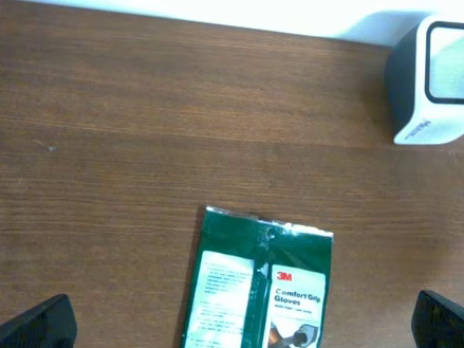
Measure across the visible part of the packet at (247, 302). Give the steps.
True span: about 13.4 cm
Edges: (191, 292), (323, 316)
Span in the image = sqrt((323 - 191)^2 + (316 - 292)^2) = 134 px
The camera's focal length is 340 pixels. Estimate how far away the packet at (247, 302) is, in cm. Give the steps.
Depth = focal length * true span / span in the image = 340 * 13.4 / 134 = 34.0 cm
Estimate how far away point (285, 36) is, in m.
0.428
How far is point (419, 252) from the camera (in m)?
0.390
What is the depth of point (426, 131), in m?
0.393
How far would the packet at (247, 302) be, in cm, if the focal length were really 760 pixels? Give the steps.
Depth = focal length * true span / span in the image = 760 * 13.4 / 134 = 76.0 cm
